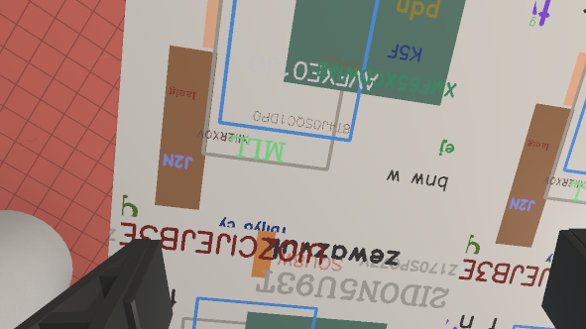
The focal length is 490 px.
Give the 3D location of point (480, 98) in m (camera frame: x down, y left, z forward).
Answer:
(-0.027, -0.077, 0.202)

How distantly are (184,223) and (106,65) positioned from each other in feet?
0.227

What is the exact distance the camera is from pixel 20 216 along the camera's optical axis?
0.631 feet

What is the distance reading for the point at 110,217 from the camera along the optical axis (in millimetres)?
201

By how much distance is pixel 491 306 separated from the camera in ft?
0.760

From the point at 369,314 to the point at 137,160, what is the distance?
124 millimetres

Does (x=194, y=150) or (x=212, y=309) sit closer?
(x=194, y=150)

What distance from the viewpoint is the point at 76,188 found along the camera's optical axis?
19.6 centimetres

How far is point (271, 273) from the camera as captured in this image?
0.706 ft

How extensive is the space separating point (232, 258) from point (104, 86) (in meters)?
0.087

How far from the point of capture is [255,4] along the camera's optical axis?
183 millimetres

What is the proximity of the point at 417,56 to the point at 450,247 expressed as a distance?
0.283 ft

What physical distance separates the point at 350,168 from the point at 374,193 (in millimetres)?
16

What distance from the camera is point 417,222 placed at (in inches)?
8.48

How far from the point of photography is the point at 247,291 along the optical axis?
21.7 centimetres

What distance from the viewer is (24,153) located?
0.625 ft

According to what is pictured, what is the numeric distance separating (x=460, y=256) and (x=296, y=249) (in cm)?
7.5

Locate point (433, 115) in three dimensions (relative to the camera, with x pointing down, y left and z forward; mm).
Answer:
(-20, -58, 202)

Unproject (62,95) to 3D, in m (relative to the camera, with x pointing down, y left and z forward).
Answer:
(-0.026, 0.087, 0.186)
